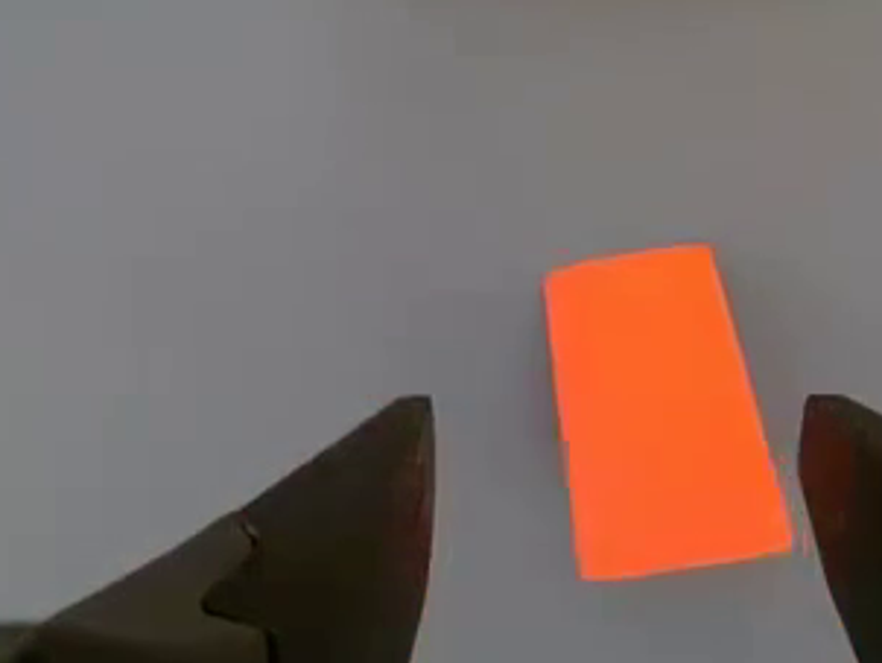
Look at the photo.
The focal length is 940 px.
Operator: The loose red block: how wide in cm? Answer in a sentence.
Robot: I'd estimate 2.9 cm.
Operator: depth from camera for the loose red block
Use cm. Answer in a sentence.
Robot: Its depth is about 13.8 cm.
